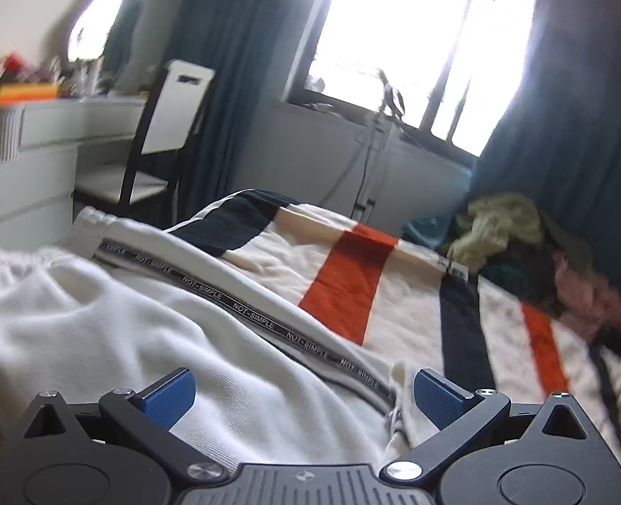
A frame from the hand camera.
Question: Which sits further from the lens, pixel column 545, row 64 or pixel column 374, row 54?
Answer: Pixel column 374, row 54.

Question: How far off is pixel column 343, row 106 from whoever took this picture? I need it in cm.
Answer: 174 centimetres.

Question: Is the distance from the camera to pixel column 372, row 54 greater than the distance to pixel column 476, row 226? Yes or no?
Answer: Yes.

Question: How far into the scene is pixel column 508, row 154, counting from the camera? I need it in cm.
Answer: 143 centimetres.

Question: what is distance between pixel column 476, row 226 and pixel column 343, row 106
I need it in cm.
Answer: 95 centimetres.

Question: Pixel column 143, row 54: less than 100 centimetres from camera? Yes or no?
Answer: No.

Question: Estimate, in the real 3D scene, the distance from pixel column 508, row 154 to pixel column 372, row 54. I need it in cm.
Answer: 93 centimetres.

